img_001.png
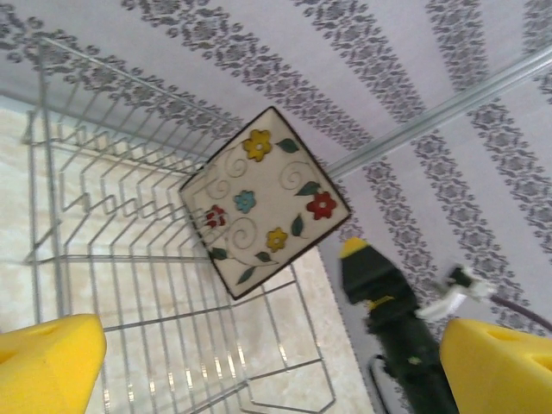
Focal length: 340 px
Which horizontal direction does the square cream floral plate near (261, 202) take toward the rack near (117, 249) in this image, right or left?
Left
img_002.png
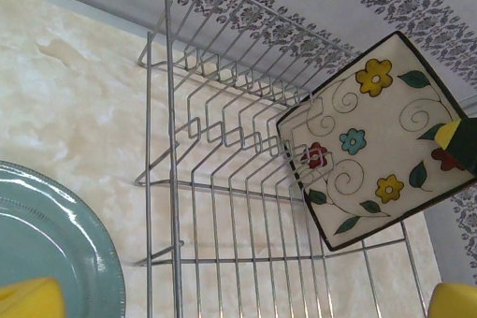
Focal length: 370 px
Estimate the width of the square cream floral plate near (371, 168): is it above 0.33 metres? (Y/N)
N
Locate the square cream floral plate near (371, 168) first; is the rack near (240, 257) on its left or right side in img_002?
Left
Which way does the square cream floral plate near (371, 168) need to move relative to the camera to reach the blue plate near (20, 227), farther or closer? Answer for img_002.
Closer
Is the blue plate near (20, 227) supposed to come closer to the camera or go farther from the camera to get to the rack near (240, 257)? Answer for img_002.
Farther
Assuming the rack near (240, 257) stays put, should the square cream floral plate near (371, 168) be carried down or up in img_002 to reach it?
Down
